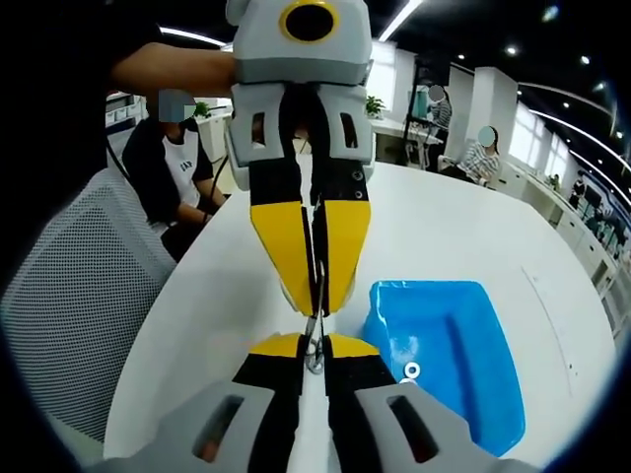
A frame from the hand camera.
The distance between the lens and pixel 216,268 is 22.7 centimeters.
In the depth comparison of pixel 400,105 and pixel 252,334, the closer one is pixel 252,334.
With pixel 224,338 set to zero depth, pixel 374,106 sits at 231.4 centimeters.
